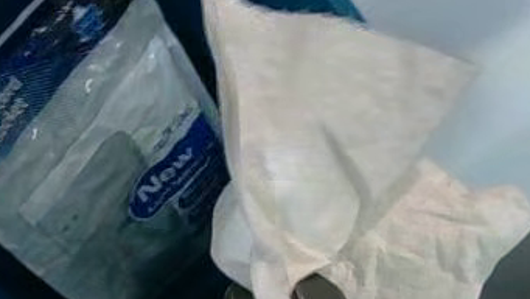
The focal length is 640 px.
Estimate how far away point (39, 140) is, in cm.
38.7
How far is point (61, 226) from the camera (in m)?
0.43
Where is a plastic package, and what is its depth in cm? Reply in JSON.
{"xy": [72, 142], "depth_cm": 40.5}
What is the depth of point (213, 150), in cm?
51.6
